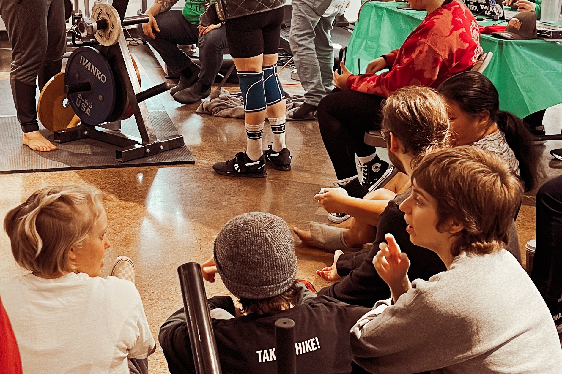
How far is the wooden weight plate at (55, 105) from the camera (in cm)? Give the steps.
Opposite edges: (55, 75), (72, 127)
Physical size ≈ 32.7 cm
Size in pixels = √((72 - 55)² + (127 - 75)²) = 55 px
Focal length ≈ 850 px
Distance = focal length · physical size / size in pixels = 850 · 32.7 / 55 = 505.4 cm
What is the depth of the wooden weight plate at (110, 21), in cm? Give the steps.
Opposite edges: (103, 2), (110, 45)
Physical size ≈ 23.8 cm
Size in pixels = √((110 - 103)² + (45 - 2)²) = 44 px
Distance = focal length · physical size / size in pixels = 850 · 23.8 / 44 = 459.8 cm
